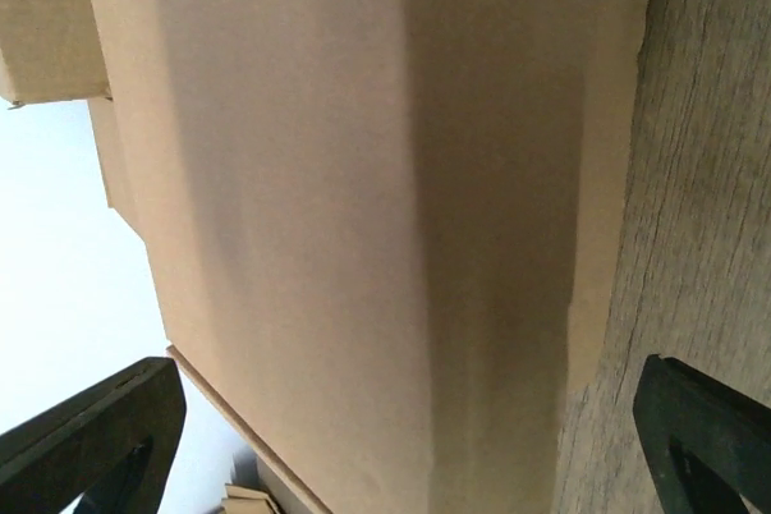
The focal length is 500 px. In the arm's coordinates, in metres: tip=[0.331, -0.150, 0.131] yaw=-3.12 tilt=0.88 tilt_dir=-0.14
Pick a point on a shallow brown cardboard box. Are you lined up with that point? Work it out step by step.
Shallow brown cardboard box: pixel (47, 44)
Going straight down, the gripper lands at: (677, 241)
Gap right in the image ≈ -0.169 m
Gap up in the image ≈ 0.064 m
Image right, in the arm's axes = (cos(yaw), sin(yaw)) = (cos(-3.12), sin(-3.12)) = (-1.000, -0.022)
Image up, in the arm's axes = (-sin(yaw), cos(yaw)) = (0.022, -1.000)
Move = gap right × image right + gap up × image up = -0.169 × (-1.000, -0.022) + 0.064 × (0.022, -1.000) = (0.170, -0.060) m
Goal = tip + move = (0.331, -0.150) + (0.170, -0.060) = (0.501, -0.210) m
Length of the move = √(0.170² + (-0.060)²) = 0.180 m
Lined up (within 0.02 m)? 0.180 ≥ 0.02, so no
